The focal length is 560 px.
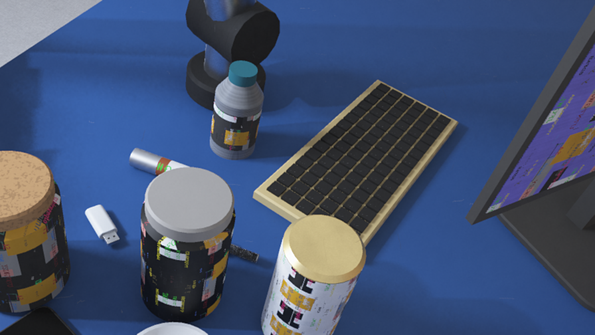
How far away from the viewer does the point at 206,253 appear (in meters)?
0.429

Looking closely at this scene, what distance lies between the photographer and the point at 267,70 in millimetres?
796

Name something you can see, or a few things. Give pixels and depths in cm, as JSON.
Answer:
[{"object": "plug", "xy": [103, 224], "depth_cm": 54.2}, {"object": "jar", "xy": [185, 243], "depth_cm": 41.9}, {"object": "keyboard", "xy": [360, 161], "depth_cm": 67.4}, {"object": "can", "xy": [313, 277], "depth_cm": 41.2}]

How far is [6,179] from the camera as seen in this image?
0.420m

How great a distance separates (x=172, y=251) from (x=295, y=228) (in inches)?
3.74

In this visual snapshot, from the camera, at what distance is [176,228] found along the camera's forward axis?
408mm

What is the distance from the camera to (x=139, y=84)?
0.720 meters

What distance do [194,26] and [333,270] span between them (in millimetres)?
381

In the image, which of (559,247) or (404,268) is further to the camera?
(559,247)

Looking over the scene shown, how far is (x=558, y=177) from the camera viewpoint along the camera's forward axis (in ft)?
1.519

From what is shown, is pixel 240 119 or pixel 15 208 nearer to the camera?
pixel 15 208

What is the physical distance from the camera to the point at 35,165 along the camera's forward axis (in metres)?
0.435

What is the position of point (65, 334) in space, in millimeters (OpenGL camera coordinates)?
(-190, -136, -461)

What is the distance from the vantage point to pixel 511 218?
661mm

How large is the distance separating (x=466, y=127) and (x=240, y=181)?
0.348 metres

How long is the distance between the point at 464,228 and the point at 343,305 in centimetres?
25.3

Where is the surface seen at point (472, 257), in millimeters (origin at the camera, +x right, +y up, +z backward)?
(192, -99, -618)
